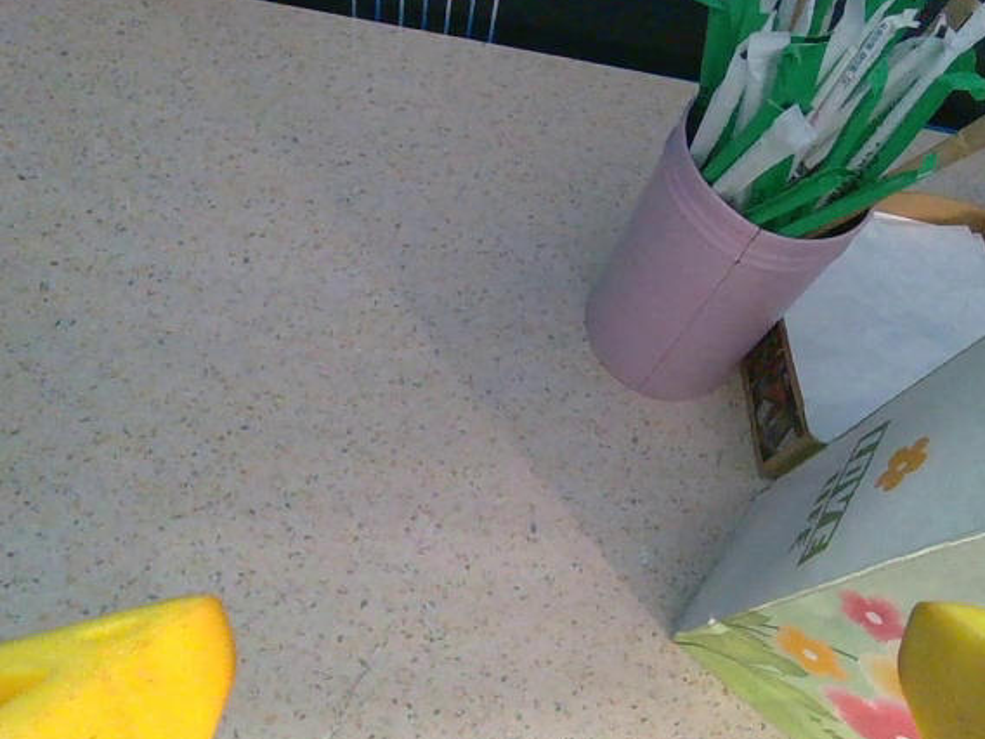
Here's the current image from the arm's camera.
From the jaws, how far left or right is the smooth pink tapered cup?
right: 6 centimeters
gripper pushed 10 centimeters where it points... still short of the smooth pink tapered cup? True or false?
true
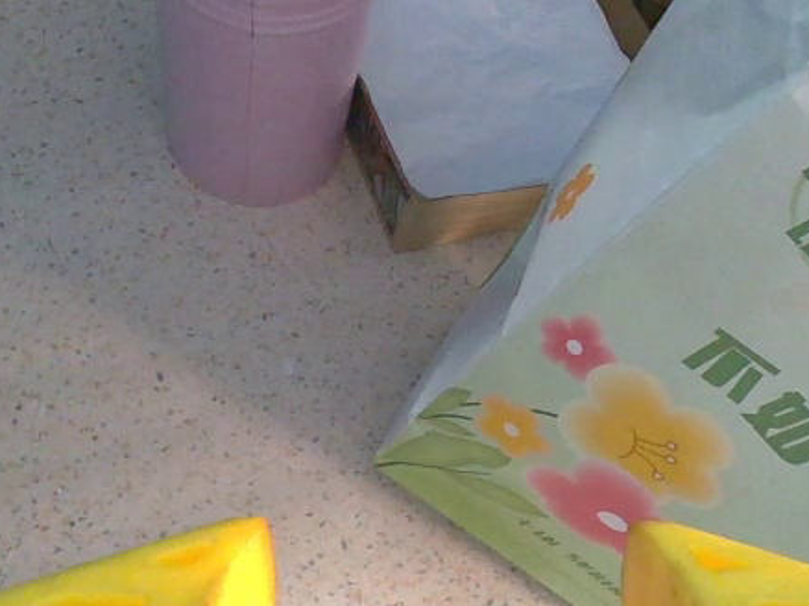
From the jaws, how far left or right is the paper bag at (747, 333)?
right: 8 centimeters
gripper pushed 50 centimeters where it points... still short of the brown box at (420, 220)? True or false?
false
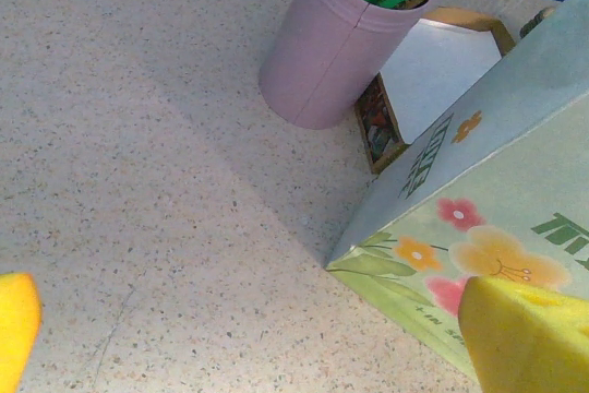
From the jaws, how far left or right is the smooth pink tapered cup?
right: 7 centimeters
gripper pushed 18 centimeters where it points... still short of the smooth pink tapered cup? True or false?
true
